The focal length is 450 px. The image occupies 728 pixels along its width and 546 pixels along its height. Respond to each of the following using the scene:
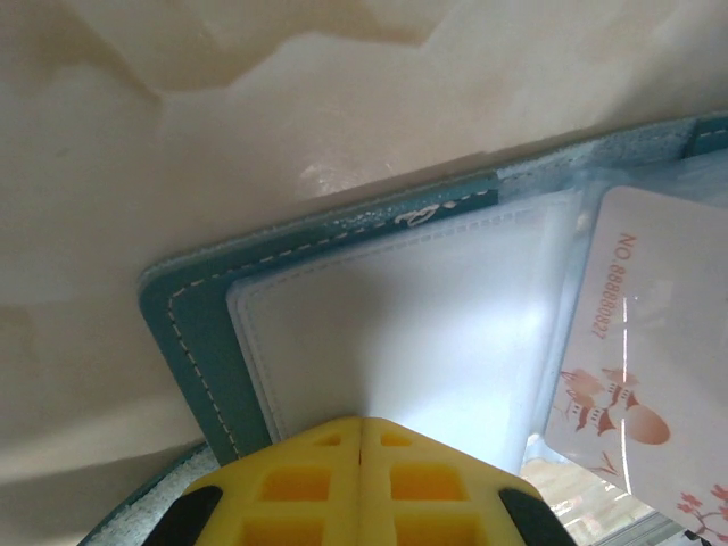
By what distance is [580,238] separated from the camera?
0.086 m

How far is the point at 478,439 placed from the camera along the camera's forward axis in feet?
0.366

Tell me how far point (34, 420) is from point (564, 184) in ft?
0.315

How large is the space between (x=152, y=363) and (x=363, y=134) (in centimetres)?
4.9

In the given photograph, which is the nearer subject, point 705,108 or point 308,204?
point 308,204

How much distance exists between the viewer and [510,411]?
0.109m

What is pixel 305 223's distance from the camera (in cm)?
6.7

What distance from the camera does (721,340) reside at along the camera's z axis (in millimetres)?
73

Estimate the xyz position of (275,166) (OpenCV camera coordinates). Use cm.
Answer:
(-1.1, -1.5, 6.1)

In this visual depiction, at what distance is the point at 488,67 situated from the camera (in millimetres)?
65

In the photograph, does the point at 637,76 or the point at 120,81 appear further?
the point at 637,76

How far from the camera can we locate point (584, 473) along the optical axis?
0.178 meters

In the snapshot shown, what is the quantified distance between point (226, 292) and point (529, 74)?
0.187ft

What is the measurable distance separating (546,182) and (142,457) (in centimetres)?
8.8

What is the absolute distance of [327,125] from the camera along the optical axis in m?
0.061

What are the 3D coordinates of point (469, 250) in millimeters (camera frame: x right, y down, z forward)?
(20, -5, 78)
